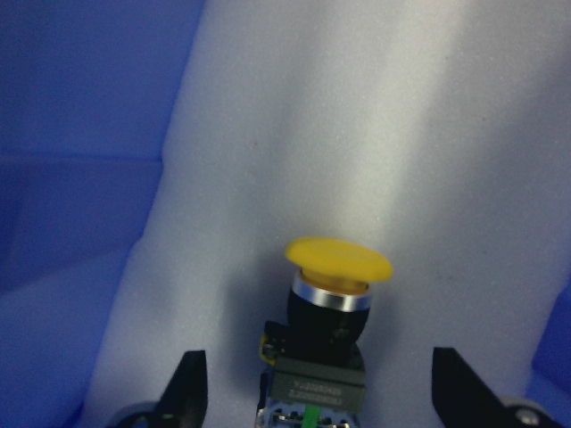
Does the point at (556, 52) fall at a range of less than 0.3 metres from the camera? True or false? true
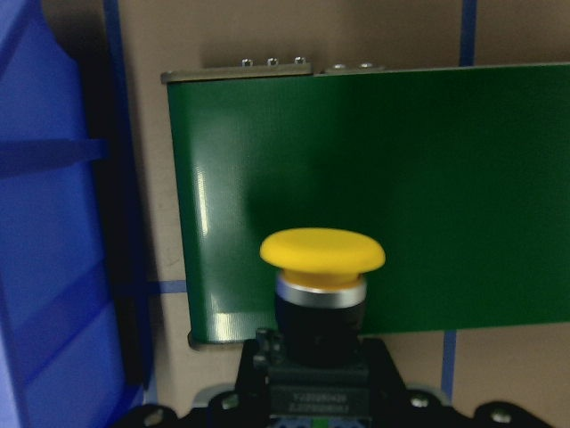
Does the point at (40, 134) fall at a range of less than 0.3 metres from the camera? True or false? true
